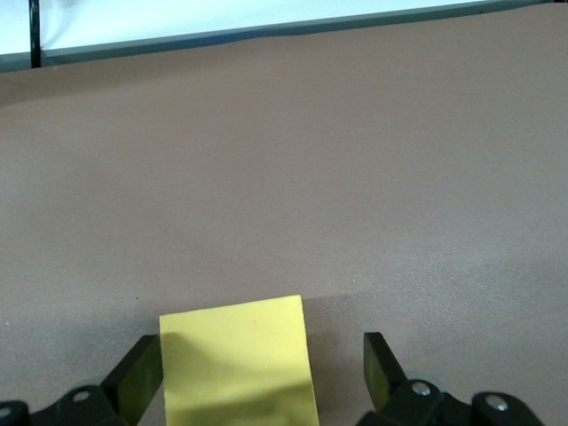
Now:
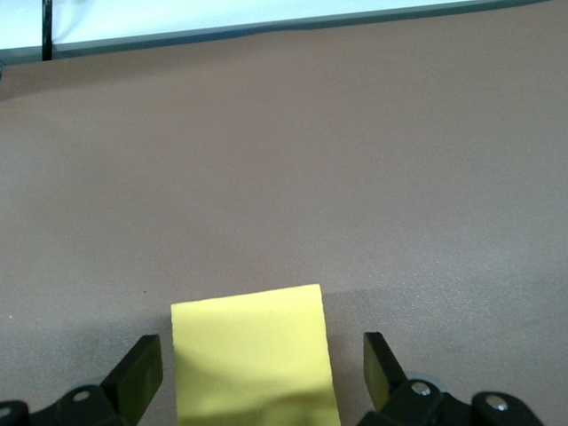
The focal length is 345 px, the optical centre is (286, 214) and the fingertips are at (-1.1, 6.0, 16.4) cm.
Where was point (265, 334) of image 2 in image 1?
[248, 340]
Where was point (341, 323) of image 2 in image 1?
[325, 326]
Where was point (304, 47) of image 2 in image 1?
[292, 53]
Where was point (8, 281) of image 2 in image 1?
[4, 289]
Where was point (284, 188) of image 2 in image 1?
[271, 195]
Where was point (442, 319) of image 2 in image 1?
[422, 321]
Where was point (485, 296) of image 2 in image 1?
[463, 300]
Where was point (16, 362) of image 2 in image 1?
[14, 367]
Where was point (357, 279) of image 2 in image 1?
[341, 283]
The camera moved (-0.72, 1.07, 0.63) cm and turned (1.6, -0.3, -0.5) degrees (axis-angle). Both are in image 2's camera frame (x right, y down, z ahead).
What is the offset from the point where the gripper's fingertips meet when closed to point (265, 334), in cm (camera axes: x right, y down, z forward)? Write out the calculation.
In image 1: (248, 340)
Lens distortion: small
Without the rotation = (248, 340) rotated by (-1.6, 0.3, 0.5) degrees = (248, 351)
Disparity in x = 248 - 265 = -17 px
Pixels from centre = 248 - 286 = -38 px
Depth = (focal length · move right - pixels from centre · move ahead) / disparity = (345 · (-0.72) - (-38) · 0.63) / (-17) = (-248.4 - (-23.94)) / (-17) = -224.46 / (-17) = 13.2 cm
Right of the camera = (x - centre x) · depth / focal length = (265 - 286) · 13.2 / 345 = -0.8 cm
Down from the camera = (y - centre y) · depth / focal length = (334 - 214) · 13.2 / 345 = 4.6 cm
Offset = (right, down, depth) - fingertips = (-0.8, 4.6, 13.2) - (-1.1, 6.0, 16.4) = (0.3, -1.4, -3.2) cm
Would closing now pinch that exact spot? maybe
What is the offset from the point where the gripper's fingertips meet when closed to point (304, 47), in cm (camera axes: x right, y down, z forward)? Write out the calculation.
In image 1: (292, 53)
Lens distortion: small
Without the rotation = (292, 53) rotated by (-1.6, 0.3, 0.5) degrees = (295, 65)
Disparity in y = 65 - 47 = 18 px
Pixels from centre = 65 - 214 = -149 px
Depth = (focal length · move down - pixels from centre · move ahead) / disparity = (345 · 1.07 - (-149) · 0.63) / 18 = (369.15 - (-93.87)) / 18 = 463.02 / 18 = 25.7 cm
Right of the camera ≈ 1.4 cm
Down from the camera ≈ -12.6 cm
Offset = (right, down, depth) - fingertips = (1.4, -12.6, 25.7) - (-1.1, 6.0, 16.4) = (2.5, -18.6, 9.3) cm
Would closing now pinch that exact spot? no
